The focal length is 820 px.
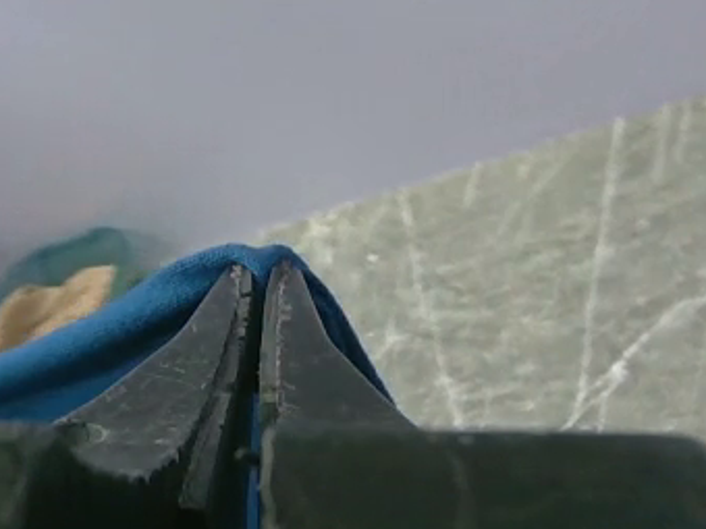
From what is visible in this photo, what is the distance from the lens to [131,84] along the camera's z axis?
83.4 cm

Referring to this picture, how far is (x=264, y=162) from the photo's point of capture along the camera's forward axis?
36.30 inches

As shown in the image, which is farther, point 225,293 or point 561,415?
point 561,415

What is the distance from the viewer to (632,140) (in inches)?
31.51

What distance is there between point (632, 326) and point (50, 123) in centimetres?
63.9

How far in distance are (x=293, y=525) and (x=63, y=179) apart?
1.014 meters

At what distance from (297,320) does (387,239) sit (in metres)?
0.781

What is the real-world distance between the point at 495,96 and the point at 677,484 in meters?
0.811

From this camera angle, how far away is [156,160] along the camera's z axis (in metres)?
0.936

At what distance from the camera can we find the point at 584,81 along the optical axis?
79.3 cm

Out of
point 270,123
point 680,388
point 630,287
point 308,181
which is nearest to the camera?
point 680,388

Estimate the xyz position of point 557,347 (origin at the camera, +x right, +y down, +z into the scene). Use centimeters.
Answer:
(17.4, 6.9, 72.5)

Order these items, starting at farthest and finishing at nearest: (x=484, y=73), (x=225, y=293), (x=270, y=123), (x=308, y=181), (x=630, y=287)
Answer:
(x=308, y=181)
(x=270, y=123)
(x=484, y=73)
(x=630, y=287)
(x=225, y=293)

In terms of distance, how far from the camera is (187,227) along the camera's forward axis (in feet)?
3.407

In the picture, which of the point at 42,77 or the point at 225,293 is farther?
the point at 42,77

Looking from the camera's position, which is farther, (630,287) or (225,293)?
(630,287)

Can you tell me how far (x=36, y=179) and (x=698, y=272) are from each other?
74.1 centimetres

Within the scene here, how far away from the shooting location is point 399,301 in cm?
83.9

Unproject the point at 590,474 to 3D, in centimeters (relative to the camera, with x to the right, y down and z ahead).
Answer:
(0.9, 0.8, 3.4)

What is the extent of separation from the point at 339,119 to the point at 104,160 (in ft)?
0.963

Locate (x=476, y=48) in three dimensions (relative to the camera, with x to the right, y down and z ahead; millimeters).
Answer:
(116, -205, 768)

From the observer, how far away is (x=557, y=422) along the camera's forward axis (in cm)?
69.1

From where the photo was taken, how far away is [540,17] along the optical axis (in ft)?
2.406
